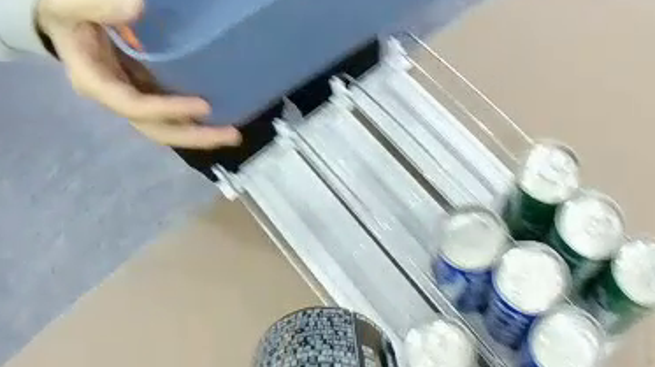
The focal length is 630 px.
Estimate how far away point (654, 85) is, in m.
0.605
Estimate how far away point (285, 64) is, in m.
0.415
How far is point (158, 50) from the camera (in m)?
0.457
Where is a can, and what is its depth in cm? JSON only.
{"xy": [471, 239], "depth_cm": 44.5}
